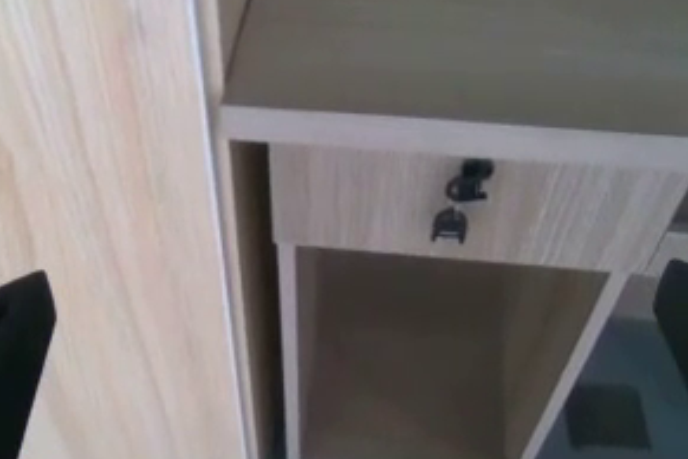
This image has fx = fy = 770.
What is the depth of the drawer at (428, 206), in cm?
57.4
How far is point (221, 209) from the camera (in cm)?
59.2
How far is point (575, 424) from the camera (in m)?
1.142
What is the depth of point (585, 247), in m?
0.600
